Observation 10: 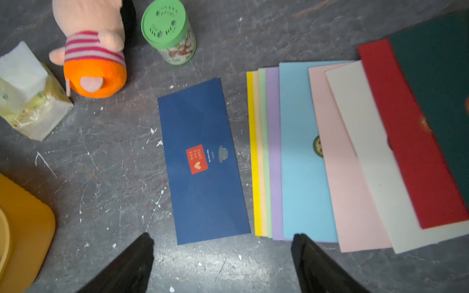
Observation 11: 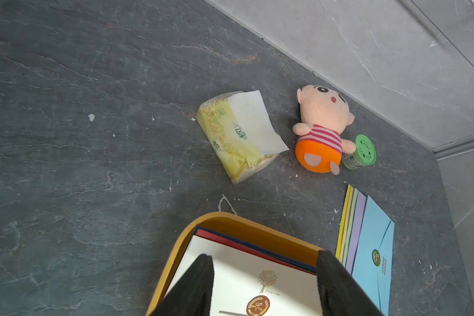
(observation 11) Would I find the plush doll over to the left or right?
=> right
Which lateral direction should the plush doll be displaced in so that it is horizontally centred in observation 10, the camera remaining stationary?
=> right
